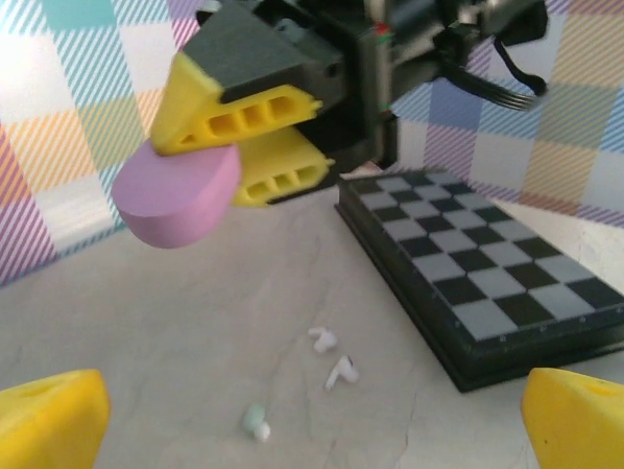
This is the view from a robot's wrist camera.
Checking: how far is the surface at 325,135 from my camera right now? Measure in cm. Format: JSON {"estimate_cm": 19}
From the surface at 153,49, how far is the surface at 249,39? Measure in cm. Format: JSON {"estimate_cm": 52}
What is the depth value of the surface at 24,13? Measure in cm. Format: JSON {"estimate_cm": 46}
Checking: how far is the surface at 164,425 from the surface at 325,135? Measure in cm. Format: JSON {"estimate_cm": 26}
